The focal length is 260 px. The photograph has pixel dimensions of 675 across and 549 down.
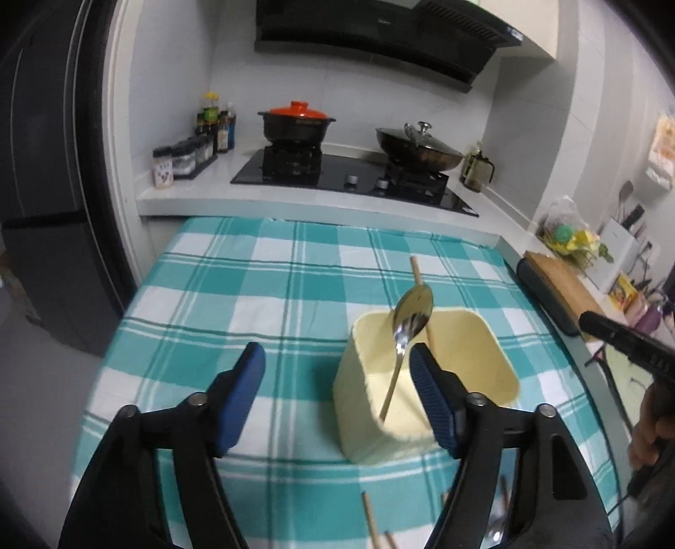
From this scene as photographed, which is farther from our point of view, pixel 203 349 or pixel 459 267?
pixel 459 267

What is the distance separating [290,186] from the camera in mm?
639

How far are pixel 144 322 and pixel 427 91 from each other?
123.2 cm

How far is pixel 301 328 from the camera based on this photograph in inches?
14.63

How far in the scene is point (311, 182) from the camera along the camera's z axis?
0.668m

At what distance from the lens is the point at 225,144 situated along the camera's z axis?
2.766 feet

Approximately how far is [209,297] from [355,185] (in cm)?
50.8

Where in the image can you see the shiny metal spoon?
(410, 319)

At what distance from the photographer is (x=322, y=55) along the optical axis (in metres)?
0.744

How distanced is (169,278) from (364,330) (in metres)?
0.360

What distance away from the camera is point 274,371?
1.015 ft

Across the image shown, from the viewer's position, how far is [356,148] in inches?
40.00

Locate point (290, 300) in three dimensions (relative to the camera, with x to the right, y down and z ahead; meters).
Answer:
(-0.072, 0.033, 0.411)

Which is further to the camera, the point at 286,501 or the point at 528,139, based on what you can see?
the point at 528,139

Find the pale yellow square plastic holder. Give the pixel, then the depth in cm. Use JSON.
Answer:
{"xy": [363, 416], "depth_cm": 18.9}

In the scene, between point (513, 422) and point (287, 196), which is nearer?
point (513, 422)

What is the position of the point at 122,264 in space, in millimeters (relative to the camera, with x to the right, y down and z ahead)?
(-580, -42, 536)

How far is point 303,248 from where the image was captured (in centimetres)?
52.7

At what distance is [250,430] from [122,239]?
0.582 metres
